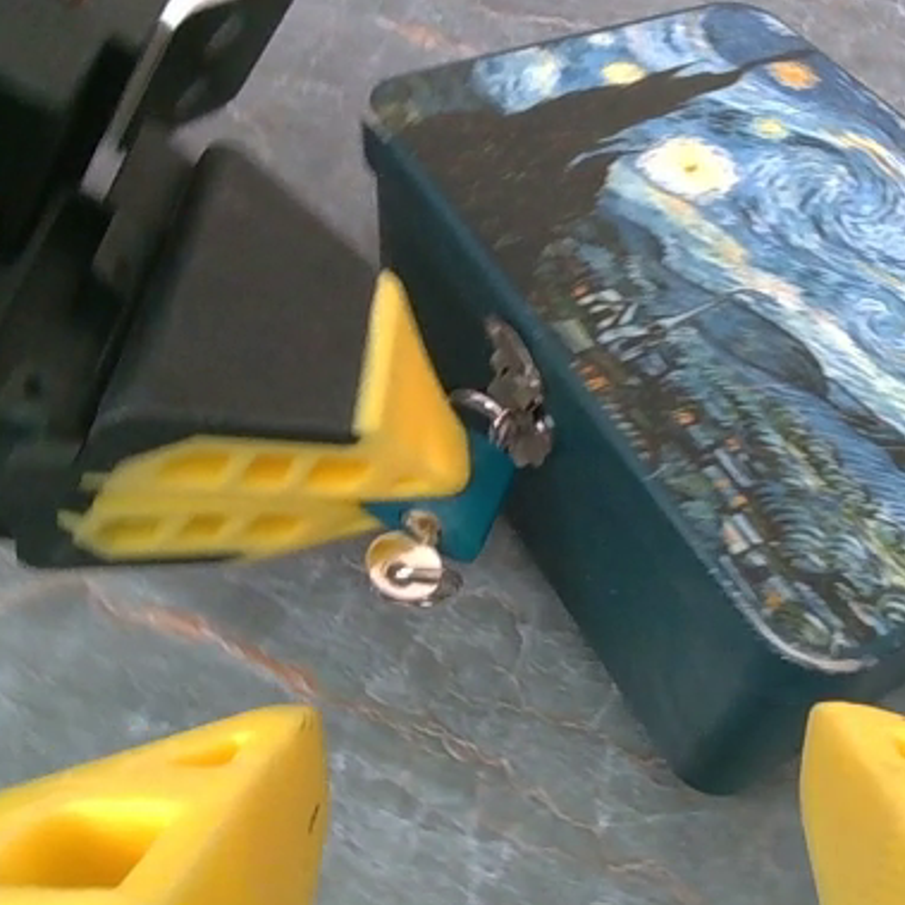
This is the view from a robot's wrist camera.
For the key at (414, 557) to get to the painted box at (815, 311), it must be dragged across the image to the right.
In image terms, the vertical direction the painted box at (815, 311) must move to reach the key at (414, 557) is down.
